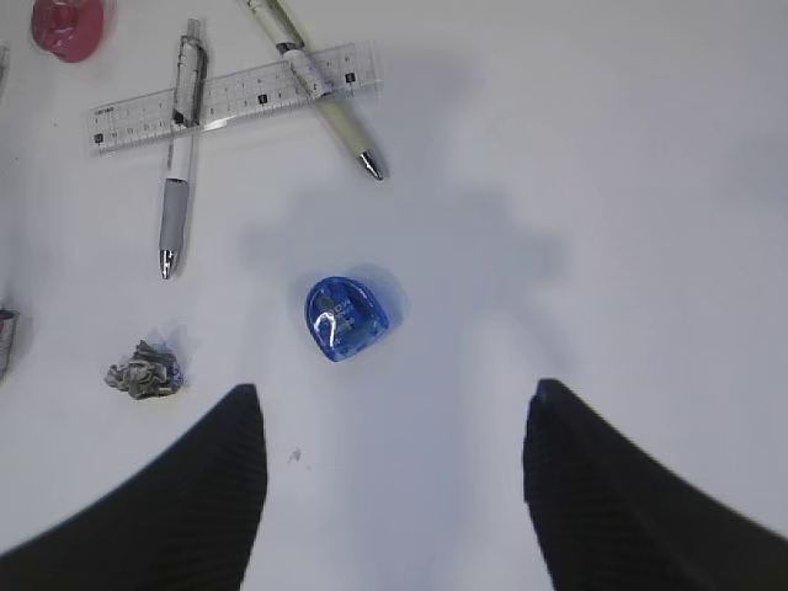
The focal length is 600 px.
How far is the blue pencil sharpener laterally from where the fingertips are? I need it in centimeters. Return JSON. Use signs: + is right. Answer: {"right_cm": -1.9}
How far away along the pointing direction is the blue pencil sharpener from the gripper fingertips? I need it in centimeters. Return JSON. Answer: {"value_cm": 16.7}
